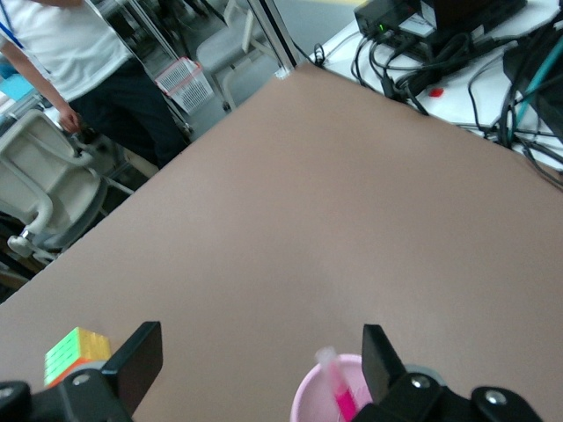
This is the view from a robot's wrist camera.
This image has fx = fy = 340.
The arm's lateral step to align the jaws with the pink cup near (x=308, y=406) is 30 millimeters right.
Measured at the fingertips, my distance to the pink marker near (x=341, y=397) is 145 millimeters.
In the wrist camera image, the vertical offset of the pink cup near (x=308, y=406) from the gripper's pointing line is 107 millimeters down.
The approach-axis offset between the TCP and the pink cup near (x=308, y=406) is 108 millimeters.
